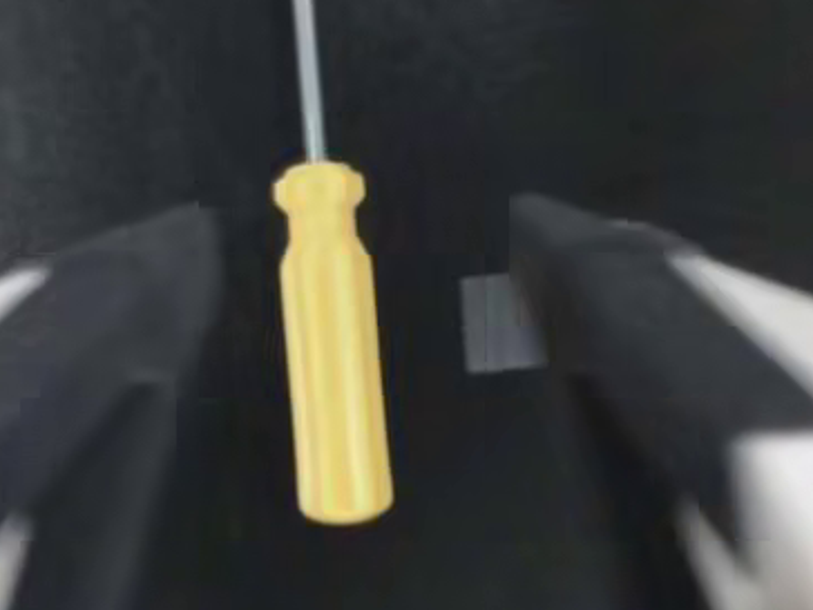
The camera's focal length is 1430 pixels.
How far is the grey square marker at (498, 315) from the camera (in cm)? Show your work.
Physical size ≈ 2.0 cm
Opposite edges: (494, 273), (504, 371)
Apparent size = √((504 − 494)² + (371 − 273)²) = 99 px
Depth = focal length × physical size / apparent size = 1430 × 2.0 / 99 = 28.9 cm
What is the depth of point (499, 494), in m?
0.28
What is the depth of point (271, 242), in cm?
28.1
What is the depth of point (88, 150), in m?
0.28
